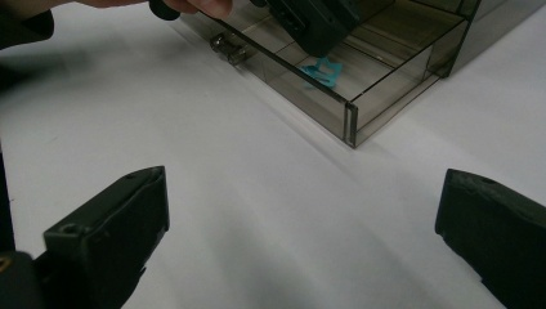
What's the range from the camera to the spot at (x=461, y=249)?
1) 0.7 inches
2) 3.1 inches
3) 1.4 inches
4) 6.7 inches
2
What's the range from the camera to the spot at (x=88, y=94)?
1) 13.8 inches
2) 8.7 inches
2
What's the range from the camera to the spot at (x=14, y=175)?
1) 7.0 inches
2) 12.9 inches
1
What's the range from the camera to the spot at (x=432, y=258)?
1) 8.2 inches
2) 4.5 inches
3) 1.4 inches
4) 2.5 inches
2
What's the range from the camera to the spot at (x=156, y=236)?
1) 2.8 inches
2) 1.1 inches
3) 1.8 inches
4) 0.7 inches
1
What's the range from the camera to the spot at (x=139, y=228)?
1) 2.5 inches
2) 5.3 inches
1
